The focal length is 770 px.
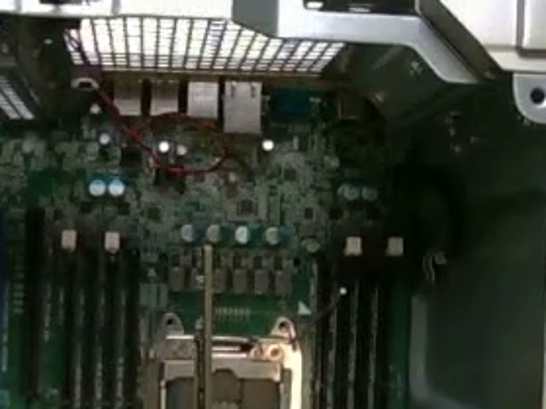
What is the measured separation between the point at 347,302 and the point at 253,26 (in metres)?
0.182

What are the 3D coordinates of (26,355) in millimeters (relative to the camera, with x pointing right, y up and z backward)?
(-121, -74, -363)

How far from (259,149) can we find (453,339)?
0.425 feet

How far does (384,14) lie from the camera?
27.2cm

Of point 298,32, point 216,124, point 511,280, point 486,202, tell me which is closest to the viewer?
point 298,32

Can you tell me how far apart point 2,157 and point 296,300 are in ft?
0.535

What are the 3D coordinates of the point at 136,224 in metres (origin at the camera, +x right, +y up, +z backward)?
(-0.068, -0.010, -0.380)

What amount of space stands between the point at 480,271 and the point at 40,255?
0.662 feet

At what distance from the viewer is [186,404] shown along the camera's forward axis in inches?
14.72

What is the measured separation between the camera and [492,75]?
0.868ft

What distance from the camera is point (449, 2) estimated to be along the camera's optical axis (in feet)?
0.841

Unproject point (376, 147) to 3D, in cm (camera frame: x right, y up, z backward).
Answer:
(5.1, 2.8, -40.5)

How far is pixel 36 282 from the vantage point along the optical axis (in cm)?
36.8

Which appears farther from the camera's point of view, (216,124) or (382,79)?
(216,124)

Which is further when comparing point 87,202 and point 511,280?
point 87,202

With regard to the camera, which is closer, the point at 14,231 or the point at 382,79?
the point at 382,79

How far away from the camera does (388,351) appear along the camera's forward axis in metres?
0.394

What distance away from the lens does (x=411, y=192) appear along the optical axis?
40.2 cm

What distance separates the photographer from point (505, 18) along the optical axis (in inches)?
10.13

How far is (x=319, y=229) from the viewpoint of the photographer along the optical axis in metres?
0.396

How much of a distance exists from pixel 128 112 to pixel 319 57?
0.095 meters

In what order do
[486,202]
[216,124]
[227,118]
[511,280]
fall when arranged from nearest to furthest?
[511,280], [486,202], [227,118], [216,124]

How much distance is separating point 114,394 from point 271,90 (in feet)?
0.551
